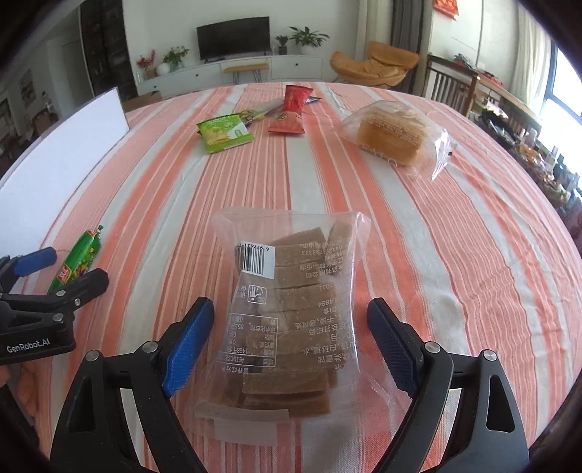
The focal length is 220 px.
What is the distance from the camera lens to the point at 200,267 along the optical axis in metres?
0.14

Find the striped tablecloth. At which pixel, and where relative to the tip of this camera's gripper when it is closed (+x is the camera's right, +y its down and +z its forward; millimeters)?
(455, 255), offset (127, -25, 8)

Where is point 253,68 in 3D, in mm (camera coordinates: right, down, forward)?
(-366, -1851, 1883)

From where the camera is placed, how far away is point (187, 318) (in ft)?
0.29

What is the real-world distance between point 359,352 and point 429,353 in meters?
0.04

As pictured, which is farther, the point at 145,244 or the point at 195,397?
the point at 145,244

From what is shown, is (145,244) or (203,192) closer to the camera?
(145,244)

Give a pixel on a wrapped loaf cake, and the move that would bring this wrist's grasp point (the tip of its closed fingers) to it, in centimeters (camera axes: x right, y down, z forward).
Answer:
(397, 136), offset (10.4, -13.6, 5.2)

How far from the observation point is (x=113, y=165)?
0.777 feet

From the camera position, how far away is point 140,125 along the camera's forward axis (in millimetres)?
329

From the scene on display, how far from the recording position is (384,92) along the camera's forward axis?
42.4 cm

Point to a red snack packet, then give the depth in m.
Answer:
(291, 111), 0.243 m

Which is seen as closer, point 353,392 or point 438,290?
point 353,392

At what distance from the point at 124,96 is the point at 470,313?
3.63 meters

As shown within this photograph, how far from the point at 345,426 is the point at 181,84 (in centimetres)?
309.1

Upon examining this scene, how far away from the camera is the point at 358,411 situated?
82mm

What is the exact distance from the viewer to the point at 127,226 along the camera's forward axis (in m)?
0.16

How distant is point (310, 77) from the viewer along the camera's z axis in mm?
2113

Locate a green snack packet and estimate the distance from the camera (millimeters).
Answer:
[223,133], 227 millimeters

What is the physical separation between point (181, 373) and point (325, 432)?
7.1 cm

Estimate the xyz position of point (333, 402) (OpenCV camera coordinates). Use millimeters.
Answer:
(22, 78, 86)
